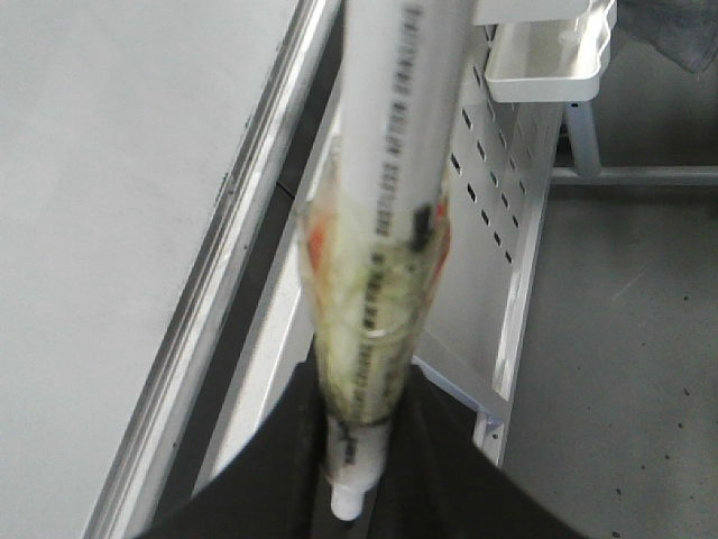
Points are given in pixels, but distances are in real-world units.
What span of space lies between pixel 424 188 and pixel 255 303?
160mm

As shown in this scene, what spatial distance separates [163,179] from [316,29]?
9.9 centimetres

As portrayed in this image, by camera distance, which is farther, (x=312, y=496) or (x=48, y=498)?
(x=48, y=498)

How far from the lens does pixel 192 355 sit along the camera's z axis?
183 millimetres

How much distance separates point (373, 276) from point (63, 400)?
0.110m

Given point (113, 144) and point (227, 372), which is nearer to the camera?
point (113, 144)

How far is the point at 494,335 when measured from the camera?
1.703 feet

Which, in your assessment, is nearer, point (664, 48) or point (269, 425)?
point (269, 425)

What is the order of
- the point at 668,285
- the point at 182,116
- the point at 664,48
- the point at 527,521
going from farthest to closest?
the point at 668,285, the point at 664,48, the point at 182,116, the point at 527,521

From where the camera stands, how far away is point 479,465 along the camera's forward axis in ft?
0.255

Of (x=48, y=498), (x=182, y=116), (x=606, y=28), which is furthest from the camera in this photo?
(x=606, y=28)

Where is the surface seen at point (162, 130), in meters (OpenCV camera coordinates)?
(-0.060, -0.036, 0.170)

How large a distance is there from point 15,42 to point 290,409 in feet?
0.361

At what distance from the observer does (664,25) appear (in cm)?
59.0

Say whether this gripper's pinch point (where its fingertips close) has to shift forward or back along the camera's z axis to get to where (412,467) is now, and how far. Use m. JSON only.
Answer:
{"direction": "back", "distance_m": 0.033}

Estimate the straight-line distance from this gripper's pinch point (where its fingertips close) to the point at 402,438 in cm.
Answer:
2.6

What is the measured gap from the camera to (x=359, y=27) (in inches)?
2.48

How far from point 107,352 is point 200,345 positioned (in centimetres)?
3.3

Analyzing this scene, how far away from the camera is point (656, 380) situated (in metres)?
0.833

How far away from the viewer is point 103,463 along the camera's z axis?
160 mm

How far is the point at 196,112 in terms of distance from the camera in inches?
7.15

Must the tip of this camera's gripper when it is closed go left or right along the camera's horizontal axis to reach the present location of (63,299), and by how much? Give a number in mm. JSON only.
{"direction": "left", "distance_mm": 77}

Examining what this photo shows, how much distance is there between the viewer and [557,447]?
33.49 inches

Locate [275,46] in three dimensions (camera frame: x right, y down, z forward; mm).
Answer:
(-32, -77, 214)

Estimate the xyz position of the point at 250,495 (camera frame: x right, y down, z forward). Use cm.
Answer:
(-1.3, 3.0, 6.8)

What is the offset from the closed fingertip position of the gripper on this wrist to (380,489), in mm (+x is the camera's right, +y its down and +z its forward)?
(5, 22, 10)

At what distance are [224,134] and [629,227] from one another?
0.901 m
